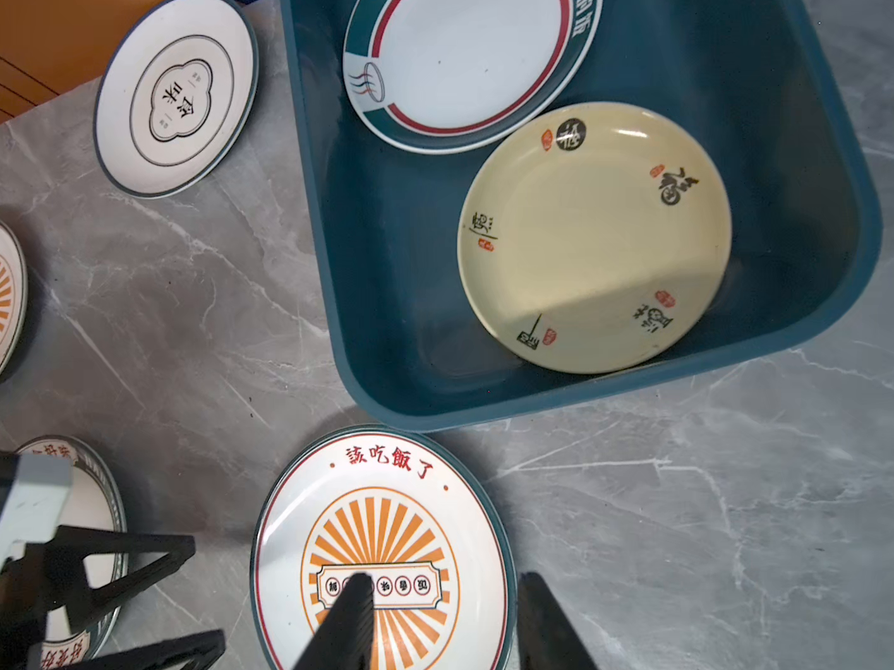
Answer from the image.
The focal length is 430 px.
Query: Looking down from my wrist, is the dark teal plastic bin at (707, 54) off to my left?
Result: No.
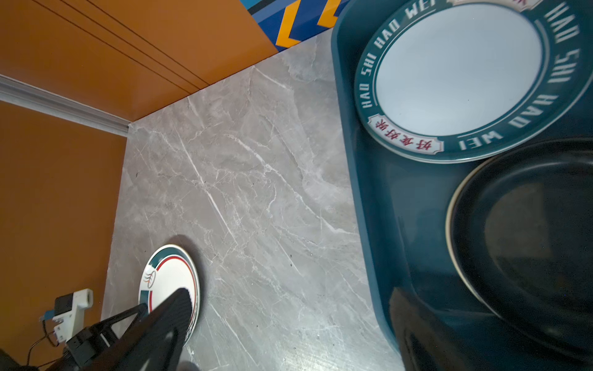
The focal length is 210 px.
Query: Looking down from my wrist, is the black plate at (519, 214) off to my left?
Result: No.
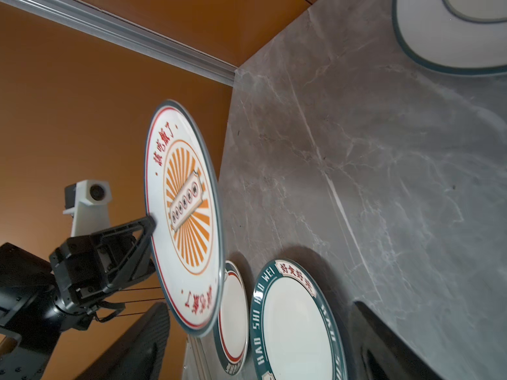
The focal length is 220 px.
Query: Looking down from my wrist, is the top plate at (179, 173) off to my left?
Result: Yes.
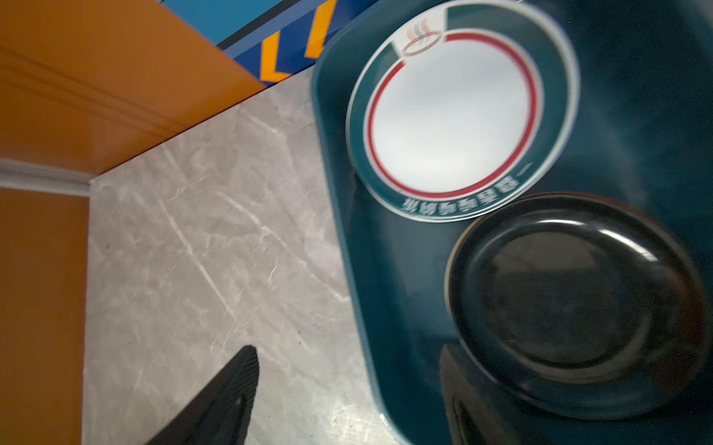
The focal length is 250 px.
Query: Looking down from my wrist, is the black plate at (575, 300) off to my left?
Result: No.
